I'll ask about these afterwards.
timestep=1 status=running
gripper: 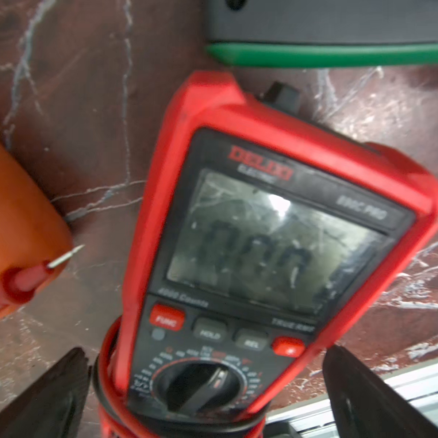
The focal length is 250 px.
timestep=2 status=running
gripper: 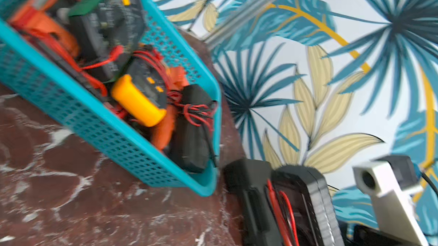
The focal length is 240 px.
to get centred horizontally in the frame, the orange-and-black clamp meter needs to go right.
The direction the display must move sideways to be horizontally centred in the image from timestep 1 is left.
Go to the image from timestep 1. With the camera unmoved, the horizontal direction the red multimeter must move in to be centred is left.
